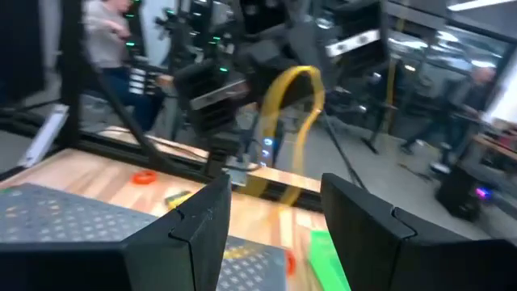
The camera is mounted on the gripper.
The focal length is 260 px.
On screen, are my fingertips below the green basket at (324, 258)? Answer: no
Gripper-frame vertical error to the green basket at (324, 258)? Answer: down by 11.3 in
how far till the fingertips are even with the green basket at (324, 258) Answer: around 10.0 in
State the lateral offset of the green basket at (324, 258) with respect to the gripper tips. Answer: right by 4.1 in
